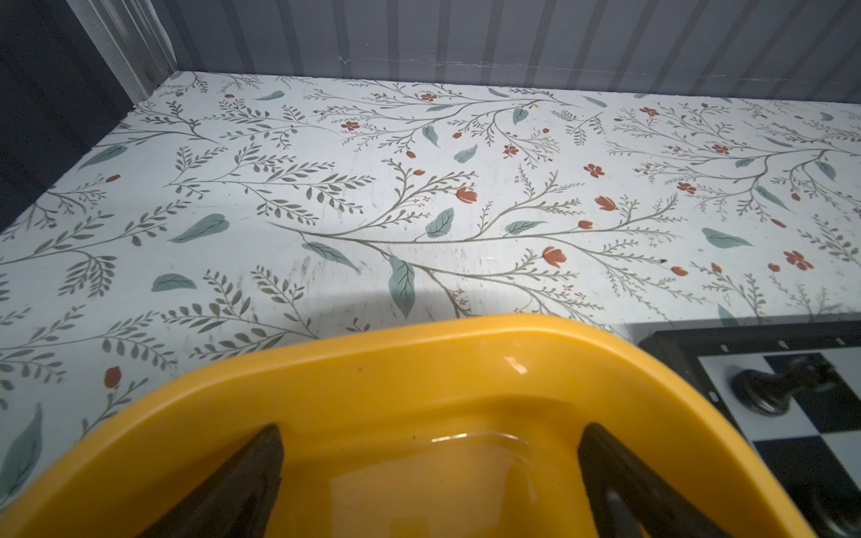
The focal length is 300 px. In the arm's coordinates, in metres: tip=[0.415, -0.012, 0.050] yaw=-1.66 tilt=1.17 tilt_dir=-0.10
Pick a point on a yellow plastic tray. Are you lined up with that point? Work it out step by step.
Yellow plastic tray: pixel (432, 423)
Spot straight below the gripper: (424, 464)
Error right in the image ≈ 0.003 m
Error up in the image ≈ 0.012 m
Image right, in the arm's axes = (cos(yaw), sin(yaw)) = (cos(-1.66), sin(-1.66)) = (-0.089, -0.996)
Image up, in the arm's axes = (-sin(yaw), cos(yaw)) = (0.996, -0.089)
Move = error right × image right + error up × image up = 0.003 × (-0.089, -0.996) + 0.012 × (0.996, -0.089) = (0.012, -0.004) m
New position = tip + move = (0.415, -0.012) + (0.012, -0.004) = (0.427, -0.016) m
Distance to move = √(0.012² + (-0.004)²) = 0.013 m
Lined up (within 0.02 m)? 0.013 < 0.02, so yes
